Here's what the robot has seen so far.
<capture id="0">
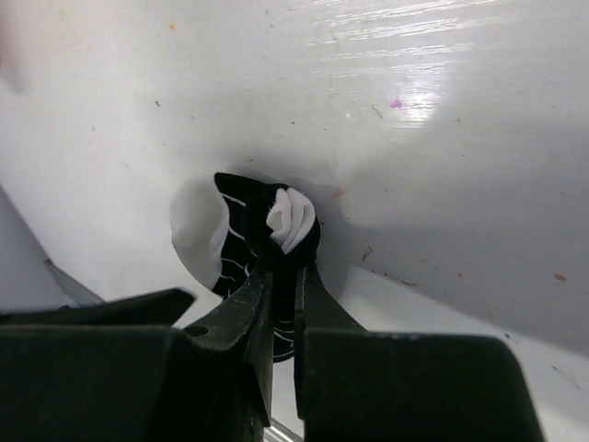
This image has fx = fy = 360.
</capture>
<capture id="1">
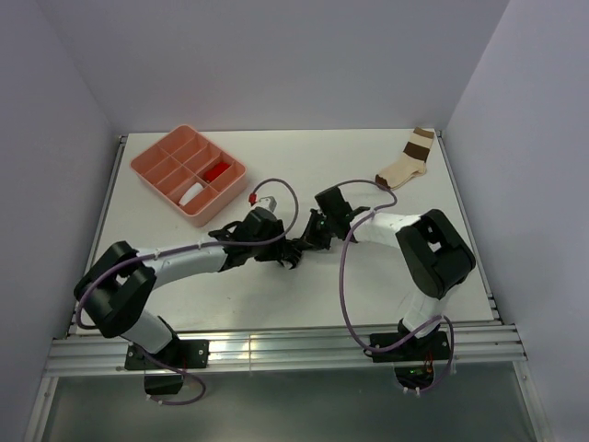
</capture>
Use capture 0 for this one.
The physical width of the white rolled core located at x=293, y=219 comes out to 1.7cm.
